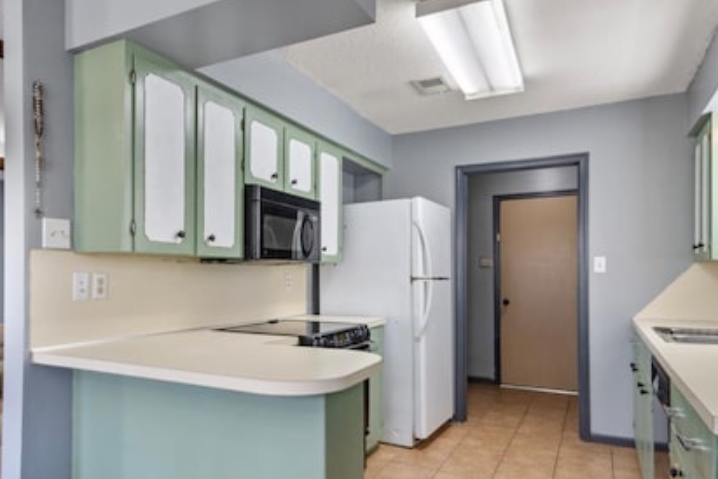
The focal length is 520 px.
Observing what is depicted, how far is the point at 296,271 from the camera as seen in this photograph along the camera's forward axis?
3802 mm

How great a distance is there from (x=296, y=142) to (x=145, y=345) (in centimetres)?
164

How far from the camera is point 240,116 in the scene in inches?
106

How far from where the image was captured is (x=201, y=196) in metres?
2.36

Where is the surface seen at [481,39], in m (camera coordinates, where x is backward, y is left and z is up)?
(-2.74, -0.58, 0.97)

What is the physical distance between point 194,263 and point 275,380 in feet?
5.03

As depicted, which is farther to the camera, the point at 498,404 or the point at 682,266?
the point at 498,404

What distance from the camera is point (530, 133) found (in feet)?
13.8

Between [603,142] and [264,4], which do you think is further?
[603,142]

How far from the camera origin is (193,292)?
271 cm

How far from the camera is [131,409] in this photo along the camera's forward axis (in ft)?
5.93

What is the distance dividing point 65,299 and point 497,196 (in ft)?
15.1

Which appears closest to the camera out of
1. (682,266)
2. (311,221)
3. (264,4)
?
(264,4)

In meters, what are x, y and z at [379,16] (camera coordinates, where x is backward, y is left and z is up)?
(-2.56, -0.08, 1.04)

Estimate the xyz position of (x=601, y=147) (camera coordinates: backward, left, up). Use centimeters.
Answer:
(-403, -168, 64)

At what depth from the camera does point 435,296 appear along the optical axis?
3.81 meters

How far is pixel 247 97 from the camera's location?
2745 millimetres

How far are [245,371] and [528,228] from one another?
4.67 metres

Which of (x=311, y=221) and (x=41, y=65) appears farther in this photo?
(x=311, y=221)

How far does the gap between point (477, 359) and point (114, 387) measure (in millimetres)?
4548

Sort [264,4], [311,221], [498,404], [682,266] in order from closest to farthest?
[264,4], [311,221], [682,266], [498,404]

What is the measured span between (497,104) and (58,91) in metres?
2.91

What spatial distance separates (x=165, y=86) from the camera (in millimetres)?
2148
